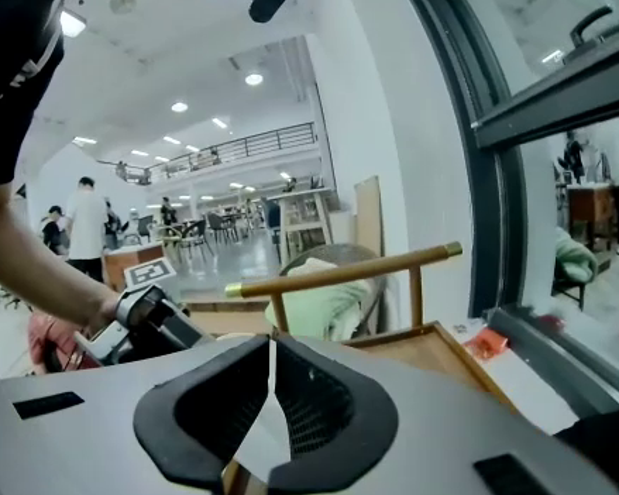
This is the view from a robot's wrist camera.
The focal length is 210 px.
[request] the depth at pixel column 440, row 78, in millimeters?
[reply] The camera is 574 millimeters from pixel column 440, row 78.
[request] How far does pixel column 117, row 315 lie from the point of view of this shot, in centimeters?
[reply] Close to 16.7 centimeters.
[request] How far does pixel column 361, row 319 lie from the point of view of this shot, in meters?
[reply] I'd say 0.802 meters.
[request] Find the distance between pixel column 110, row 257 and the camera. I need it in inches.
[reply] I'd estimate 67.7 inches.
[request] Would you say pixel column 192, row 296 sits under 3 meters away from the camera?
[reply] yes
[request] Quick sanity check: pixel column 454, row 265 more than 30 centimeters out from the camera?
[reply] yes
